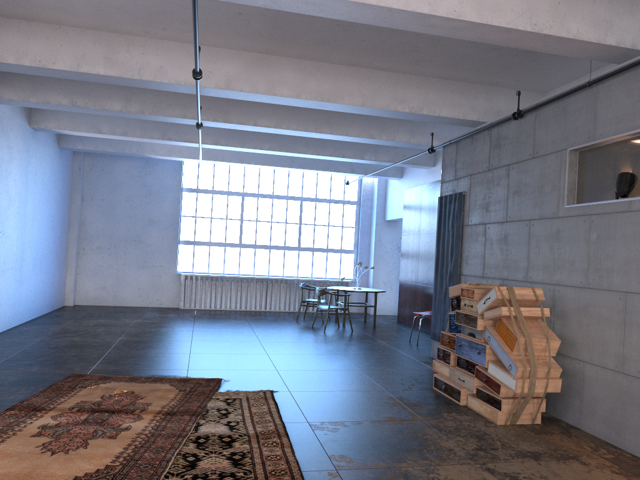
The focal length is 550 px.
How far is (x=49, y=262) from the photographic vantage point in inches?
448

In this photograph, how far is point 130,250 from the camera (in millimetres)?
13463

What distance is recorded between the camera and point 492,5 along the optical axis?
4527 millimetres

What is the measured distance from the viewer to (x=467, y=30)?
15.3 ft

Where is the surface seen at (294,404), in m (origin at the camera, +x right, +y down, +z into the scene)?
(-0.49, 1.53, 5.54)

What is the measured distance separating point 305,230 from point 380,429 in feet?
33.0

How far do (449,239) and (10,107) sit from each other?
7124 millimetres

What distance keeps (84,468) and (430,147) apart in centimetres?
746

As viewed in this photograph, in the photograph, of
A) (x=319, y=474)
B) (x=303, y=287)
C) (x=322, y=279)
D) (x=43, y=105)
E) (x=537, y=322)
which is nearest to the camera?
(x=319, y=474)

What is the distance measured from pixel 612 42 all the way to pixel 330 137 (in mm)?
5057

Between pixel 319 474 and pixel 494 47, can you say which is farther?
pixel 494 47

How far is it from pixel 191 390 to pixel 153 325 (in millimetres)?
5188

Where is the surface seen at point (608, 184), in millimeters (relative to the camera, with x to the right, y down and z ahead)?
(2485, -639, 5194)

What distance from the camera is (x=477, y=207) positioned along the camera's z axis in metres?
7.44

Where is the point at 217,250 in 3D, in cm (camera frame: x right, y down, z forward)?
(-320, -5, 1409)

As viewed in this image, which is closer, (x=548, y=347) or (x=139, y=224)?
(x=548, y=347)

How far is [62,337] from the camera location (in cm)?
869

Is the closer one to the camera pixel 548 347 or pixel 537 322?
pixel 548 347

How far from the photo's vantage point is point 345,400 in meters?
5.78

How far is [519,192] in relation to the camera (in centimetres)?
647

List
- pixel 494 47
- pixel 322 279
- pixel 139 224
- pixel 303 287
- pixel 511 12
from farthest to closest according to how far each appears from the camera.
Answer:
pixel 322 279
pixel 139 224
pixel 303 287
pixel 494 47
pixel 511 12

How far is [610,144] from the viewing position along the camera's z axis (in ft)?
17.0

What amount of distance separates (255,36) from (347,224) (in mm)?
8814
